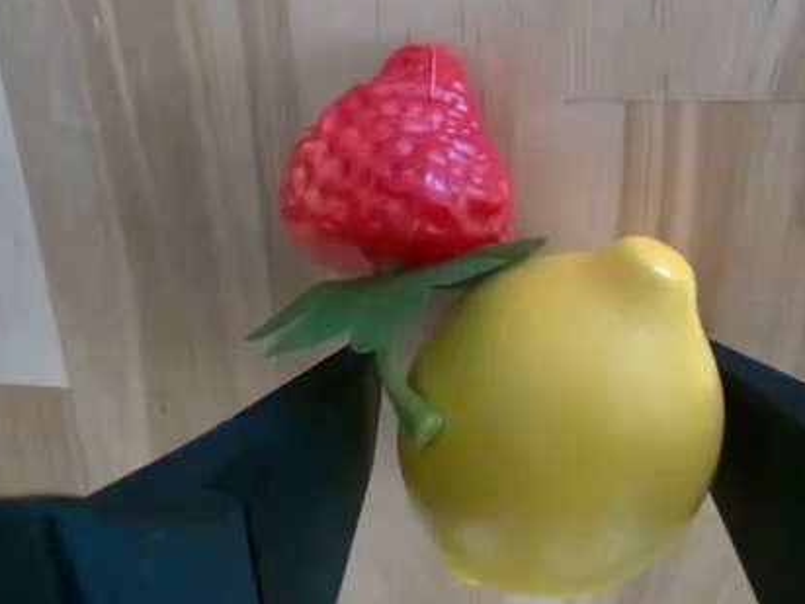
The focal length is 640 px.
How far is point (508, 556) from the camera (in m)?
0.08
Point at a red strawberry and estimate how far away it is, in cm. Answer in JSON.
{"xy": [395, 163], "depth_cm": 7.8}
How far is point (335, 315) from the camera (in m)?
0.09
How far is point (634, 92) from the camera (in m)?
0.10
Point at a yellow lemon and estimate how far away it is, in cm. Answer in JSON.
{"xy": [559, 415], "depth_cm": 7.5}
